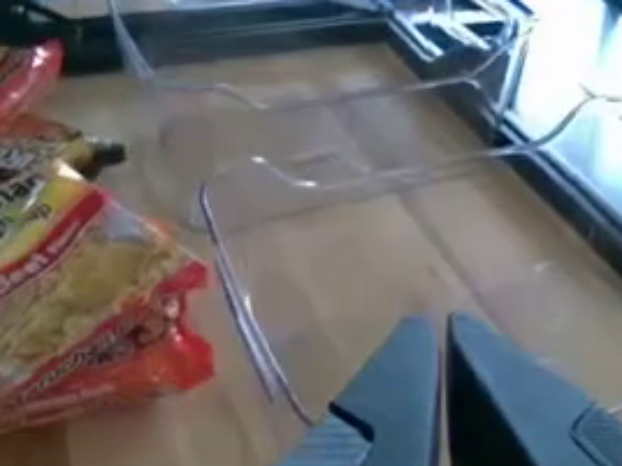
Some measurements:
1. please estimate depth for pixel (56, 284)
33.5 cm
2. Distance of pixel (184, 165) from camera < 40 cm? (Y/N)
N
3. Is pixel (372, 409) nearer to the point the photo was taken from than pixel (212, 355)? (Y/N)
Y
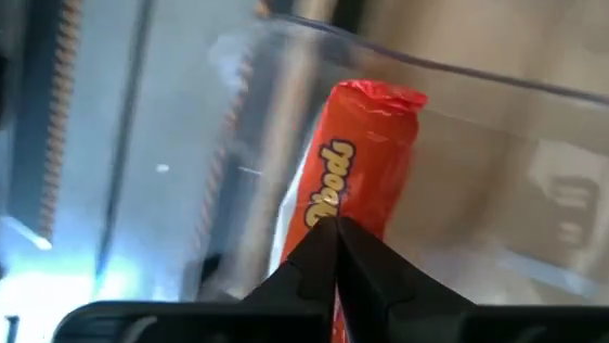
4. please estimate depth for pixel (332, 270)
7.1 cm
5. Distance of pixel (51, 25) from camera < 72 cm? (Y/N)
N
6. Is pixel (169, 81) nearer to the point the photo was taken from than pixel (23, 243)? (Y/N)
Y
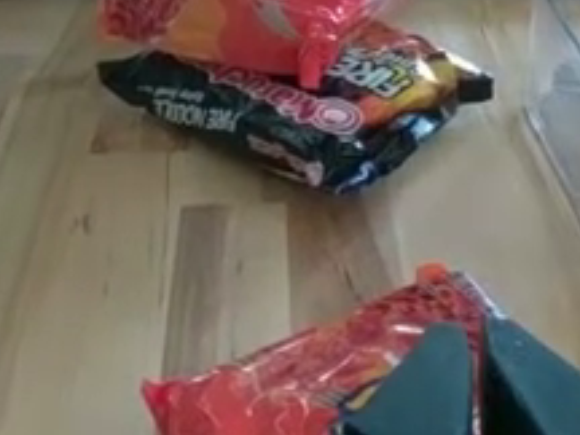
7. please estimate depth for pixel (412, 248)
35.1 cm
8. Distance of pixel (81, 49) from camera < 70 cm? (Y/N)
Y
9. Is pixel (65, 304) nearer to the point the photo was taken from than pixel (205, 98)? (Y/N)
Y
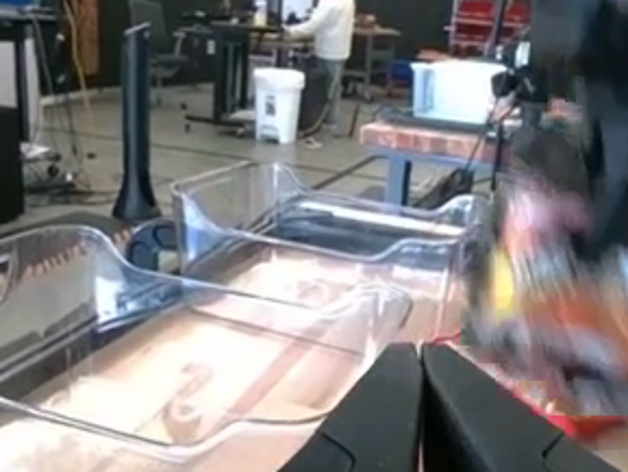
10. please estimate depth for pixel (429, 249)
75.5 cm
11. Distance of pixel (398, 181) from camera < 90 cm? (Y/N)
N
12. Is pixel (387, 388) nearer to the point the photo was taken from than pixel (70, 181)? (Y/N)
Y
